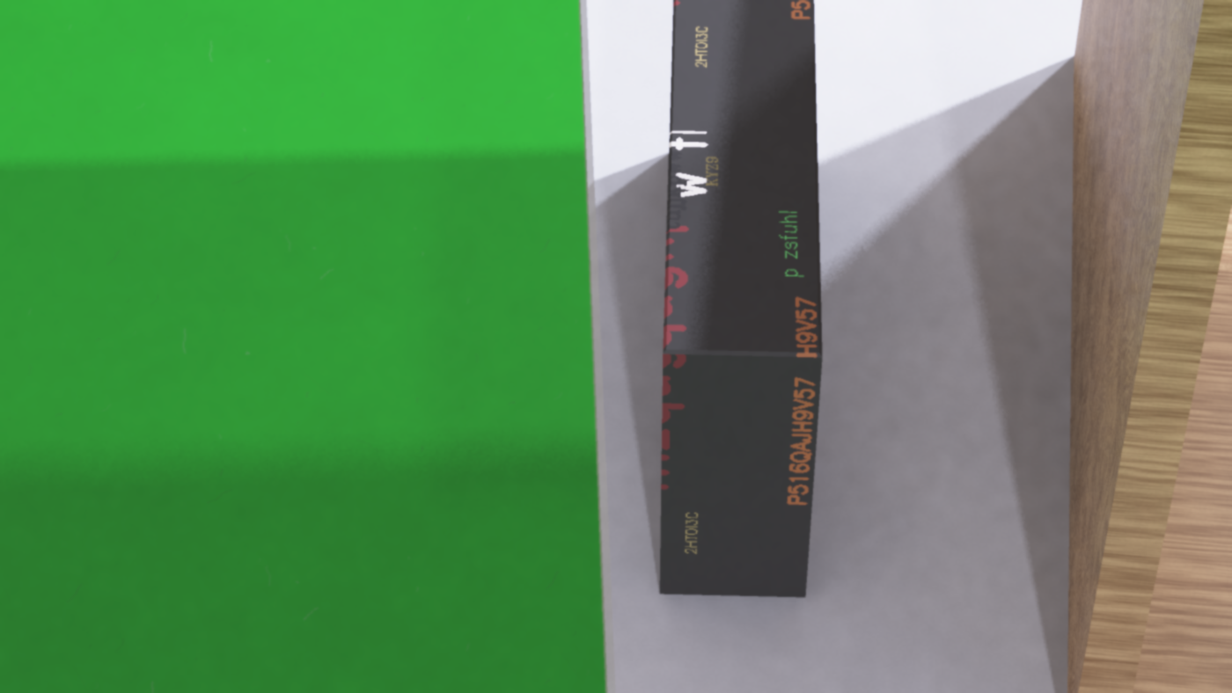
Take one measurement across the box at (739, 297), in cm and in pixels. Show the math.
Actual span ~ 3.8 cm
Edges: (664, 296), (820, 299)
Span in pixels = sqrt((820 - 664)**2 + (299 - 296)**2) = 156 px
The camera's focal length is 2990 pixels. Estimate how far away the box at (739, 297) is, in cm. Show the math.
Distance = focal length * actual span / span in pixels = 2990 * 3.8 / 156 = 72.8 cm
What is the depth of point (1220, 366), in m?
0.816
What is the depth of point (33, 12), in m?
1.919
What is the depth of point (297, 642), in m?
1.567
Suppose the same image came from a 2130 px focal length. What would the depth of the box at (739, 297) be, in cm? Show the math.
Distance = focal length * actual span / span in pixels = 2130 * 3.8 / 156 = 51.9 cm
